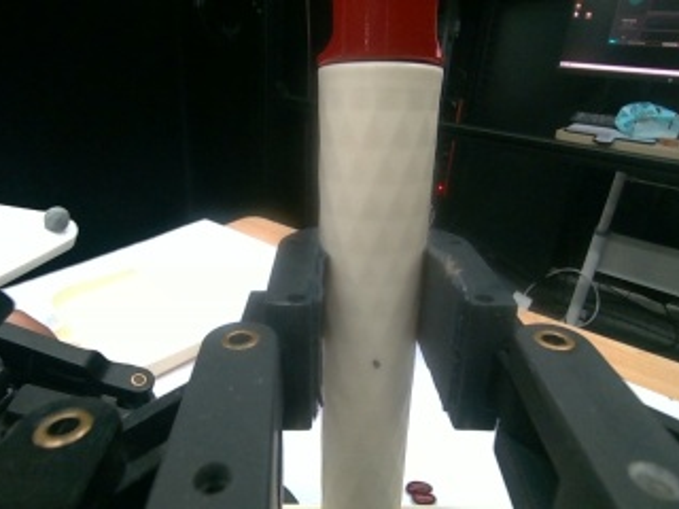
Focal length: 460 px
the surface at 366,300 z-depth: 3.7 inches
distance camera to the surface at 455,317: 3.1 inches
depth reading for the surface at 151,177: 42.8 inches
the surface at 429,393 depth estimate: 15.1 inches
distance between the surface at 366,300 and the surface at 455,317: 0.8 inches
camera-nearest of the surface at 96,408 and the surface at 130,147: the surface at 96,408
